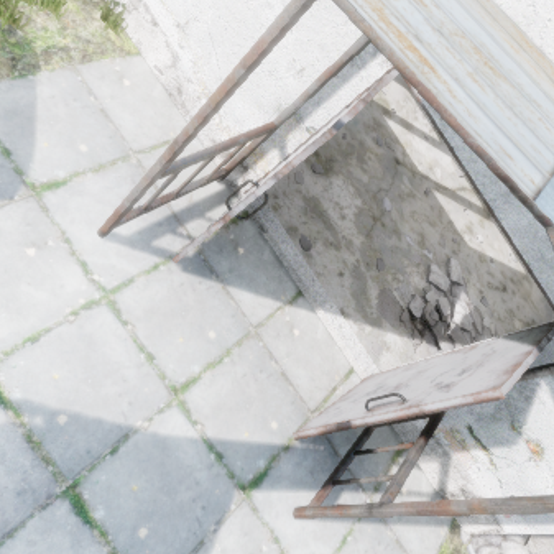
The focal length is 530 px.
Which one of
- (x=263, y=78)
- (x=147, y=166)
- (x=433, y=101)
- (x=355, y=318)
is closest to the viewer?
(x=433, y=101)

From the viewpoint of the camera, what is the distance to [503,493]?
5164mm

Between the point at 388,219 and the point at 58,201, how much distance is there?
4.01 metres

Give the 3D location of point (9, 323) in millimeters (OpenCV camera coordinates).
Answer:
(-1893, 314, 3922)

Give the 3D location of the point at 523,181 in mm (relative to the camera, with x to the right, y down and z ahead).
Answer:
(1034, -401, 2108)

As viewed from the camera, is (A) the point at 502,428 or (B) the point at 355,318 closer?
(A) the point at 502,428

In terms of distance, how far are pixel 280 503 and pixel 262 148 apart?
3207 millimetres

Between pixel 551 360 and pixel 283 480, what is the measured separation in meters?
2.49

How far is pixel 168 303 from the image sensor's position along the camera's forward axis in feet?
15.4

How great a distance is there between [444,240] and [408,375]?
3.20m

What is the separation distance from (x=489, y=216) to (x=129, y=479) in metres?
6.75

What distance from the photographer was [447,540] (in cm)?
561

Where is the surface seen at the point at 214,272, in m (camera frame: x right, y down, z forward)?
(-0.57, -0.06, 5.06)

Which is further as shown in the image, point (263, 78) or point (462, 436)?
point (462, 436)

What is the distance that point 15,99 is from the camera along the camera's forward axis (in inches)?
177

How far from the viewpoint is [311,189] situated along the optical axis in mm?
6085

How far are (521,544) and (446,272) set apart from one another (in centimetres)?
330

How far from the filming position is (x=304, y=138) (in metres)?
4.65

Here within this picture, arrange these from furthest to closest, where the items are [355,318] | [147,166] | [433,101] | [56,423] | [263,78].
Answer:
1. [355,318]
2. [147,166]
3. [263,78]
4. [56,423]
5. [433,101]

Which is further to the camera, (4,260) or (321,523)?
(321,523)

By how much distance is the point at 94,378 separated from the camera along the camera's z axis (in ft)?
13.5

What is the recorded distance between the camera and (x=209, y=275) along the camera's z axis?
502 cm

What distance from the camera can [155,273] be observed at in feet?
15.4
